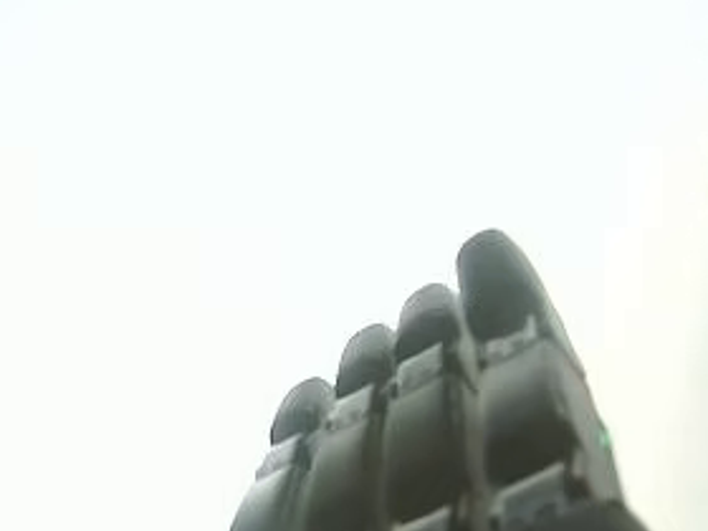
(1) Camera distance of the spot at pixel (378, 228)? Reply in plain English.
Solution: I'd estimate 366 mm.
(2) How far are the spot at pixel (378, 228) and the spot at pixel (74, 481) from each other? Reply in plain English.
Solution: Around 335 mm, point to point.
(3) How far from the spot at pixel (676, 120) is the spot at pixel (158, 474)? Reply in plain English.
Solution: It's about 372 mm.
